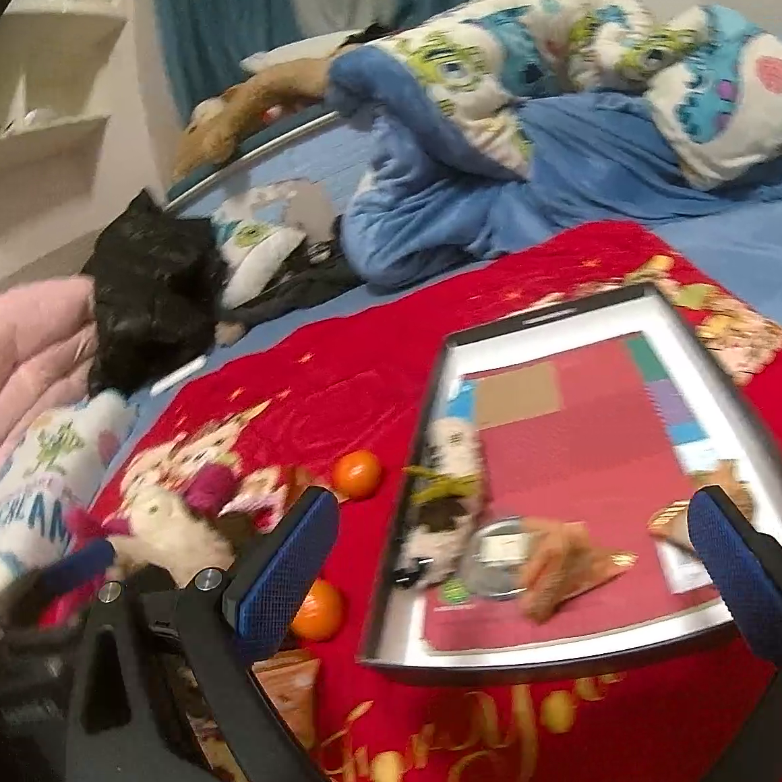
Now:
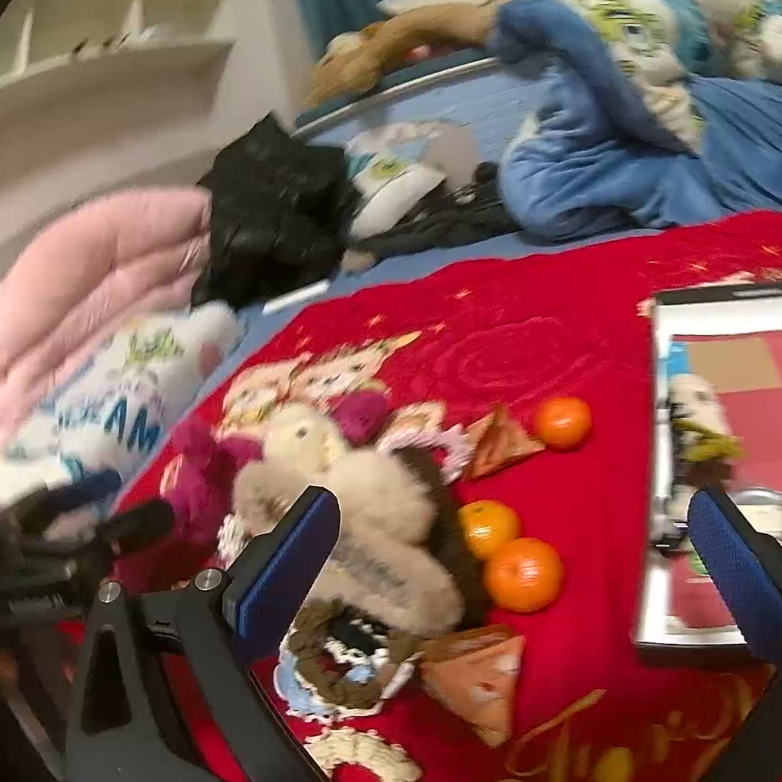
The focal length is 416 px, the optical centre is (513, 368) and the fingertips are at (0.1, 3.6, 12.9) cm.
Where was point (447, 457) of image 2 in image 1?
[271, 516]
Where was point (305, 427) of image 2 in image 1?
[155, 504]
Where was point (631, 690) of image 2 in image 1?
[395, 703]
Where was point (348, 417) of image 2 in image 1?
[200, 490]
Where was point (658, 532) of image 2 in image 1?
[398, 569]
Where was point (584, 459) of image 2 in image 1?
[373, 505]
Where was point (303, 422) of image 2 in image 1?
[154, 499]
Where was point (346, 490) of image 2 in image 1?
[167, 553]
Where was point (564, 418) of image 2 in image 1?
[355, 470]
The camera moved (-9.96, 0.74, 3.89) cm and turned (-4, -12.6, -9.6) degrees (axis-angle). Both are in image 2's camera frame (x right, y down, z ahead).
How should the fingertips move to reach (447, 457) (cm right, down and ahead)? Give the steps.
Same point in image 1: (271, 516)
Lens distortion: too large to triangulate
Depth ~ 29.2 cm
Right of the camera ~ -4.8 cm
Down from the camera ~ 6.4 cm
Offset = (right, down, depth) - fingertips = (-4.8, 6.4, 29.2) - (0.1, 3.6, 12.9) = (-4.9, 2.8, 16.3) cm
Would the fingertips close on that exact spot? no
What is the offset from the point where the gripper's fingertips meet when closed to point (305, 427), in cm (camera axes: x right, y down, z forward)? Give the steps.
Same point in image 1: (155, 504)
Lens distortion: too large to triangulate
Depth ~ 23.6 cm
Right of the camera ~ -13.1 cm
Down from the camera ~ 3.7 cm
Offset = (right, down, depth) - fingertips = (-13.1, 3.7, 23.6) - (0.1, 3.6, 12.9) = (-13.2, 0.1, 10.7) cm
Would the fingertips close on that exact spot? no
